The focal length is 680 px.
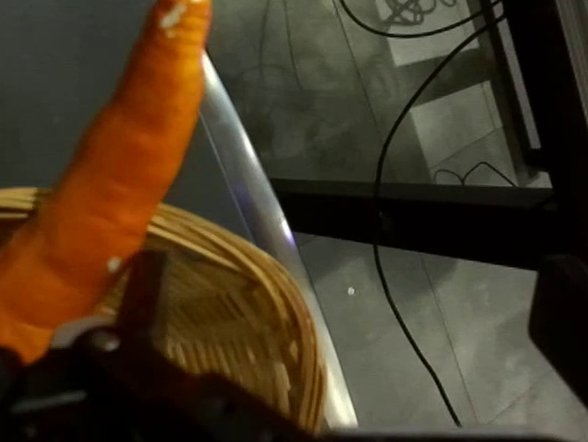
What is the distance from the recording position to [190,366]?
228mm

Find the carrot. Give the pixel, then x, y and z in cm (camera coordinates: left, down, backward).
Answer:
(98,200), at (4.4, -0.5, -15.1)

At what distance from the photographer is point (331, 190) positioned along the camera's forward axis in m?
0.93

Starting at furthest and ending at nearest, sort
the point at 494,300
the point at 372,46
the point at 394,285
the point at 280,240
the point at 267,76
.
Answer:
the point at 494,300 > the point at 394,285 > the point at 372,46 > the point at 267,76 > the point at 280,240

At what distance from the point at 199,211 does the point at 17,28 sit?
3.62 inches

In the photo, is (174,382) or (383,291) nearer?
(174,382)

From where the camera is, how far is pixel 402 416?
1571 mm

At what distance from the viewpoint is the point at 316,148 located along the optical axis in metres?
1.36

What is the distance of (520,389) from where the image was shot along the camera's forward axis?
5.675 ft

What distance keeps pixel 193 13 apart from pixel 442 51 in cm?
145.3

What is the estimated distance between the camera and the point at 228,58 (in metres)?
1.26

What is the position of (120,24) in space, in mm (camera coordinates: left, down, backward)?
(63, -71, -240)

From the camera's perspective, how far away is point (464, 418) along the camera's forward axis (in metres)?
1.65

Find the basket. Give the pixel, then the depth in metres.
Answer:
(228, 283), 0.196 metres

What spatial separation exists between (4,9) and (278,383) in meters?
0.15

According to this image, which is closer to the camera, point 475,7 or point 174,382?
point 174,382

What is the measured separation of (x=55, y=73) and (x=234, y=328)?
107mm

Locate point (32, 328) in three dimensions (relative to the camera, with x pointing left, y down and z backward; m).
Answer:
(0.063, 0.026, -0.158)

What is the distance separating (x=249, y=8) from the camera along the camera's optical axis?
1.27m
